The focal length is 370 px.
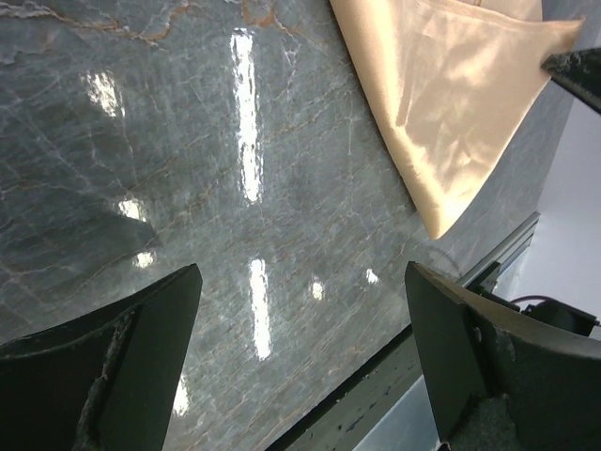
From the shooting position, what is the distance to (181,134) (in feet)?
0.478

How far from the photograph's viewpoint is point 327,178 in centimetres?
21.9

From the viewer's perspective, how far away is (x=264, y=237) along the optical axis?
0.656 ft

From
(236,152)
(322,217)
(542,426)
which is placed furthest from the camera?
(322,217)

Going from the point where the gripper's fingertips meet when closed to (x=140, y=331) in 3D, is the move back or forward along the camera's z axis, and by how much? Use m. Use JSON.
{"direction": "back", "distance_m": 0.054}

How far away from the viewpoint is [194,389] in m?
0.205

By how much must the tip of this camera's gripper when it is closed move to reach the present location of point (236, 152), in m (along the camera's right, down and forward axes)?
(-0.030, -0.052, 0.018)

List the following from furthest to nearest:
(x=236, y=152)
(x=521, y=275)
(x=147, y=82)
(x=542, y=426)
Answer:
(x=521, y=275), (x=236, y=152), (x=147, y=82), (x=542, y=426)

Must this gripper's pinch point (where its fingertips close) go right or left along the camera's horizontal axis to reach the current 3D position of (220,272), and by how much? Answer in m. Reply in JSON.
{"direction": "left", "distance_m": 0.042}

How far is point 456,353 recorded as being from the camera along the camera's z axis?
9.9 centimetres

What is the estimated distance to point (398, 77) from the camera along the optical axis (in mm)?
222

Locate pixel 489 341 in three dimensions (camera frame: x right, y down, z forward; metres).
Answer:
(0.041, 0.026, 0.082)

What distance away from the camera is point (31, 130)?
0.365 feet

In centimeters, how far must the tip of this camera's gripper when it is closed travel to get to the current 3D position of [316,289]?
10.9

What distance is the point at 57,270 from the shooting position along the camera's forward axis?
0.431 ft

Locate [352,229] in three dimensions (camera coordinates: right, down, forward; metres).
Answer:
(0.033, 0.002, 0.259)

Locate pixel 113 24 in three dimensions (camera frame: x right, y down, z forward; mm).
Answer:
(-62, -64, 116)

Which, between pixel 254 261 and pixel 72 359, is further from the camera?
pixel 254 261

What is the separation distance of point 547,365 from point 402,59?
0.668ft

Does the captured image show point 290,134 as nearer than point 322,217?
Yes

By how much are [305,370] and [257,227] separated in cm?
14.7

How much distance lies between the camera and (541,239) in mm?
736

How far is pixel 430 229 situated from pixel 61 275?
26.4cm

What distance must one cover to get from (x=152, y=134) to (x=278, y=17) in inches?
2.91

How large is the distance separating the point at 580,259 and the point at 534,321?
768mm

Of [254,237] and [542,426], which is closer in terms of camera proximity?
[542,426]

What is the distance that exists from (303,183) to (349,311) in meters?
0.138
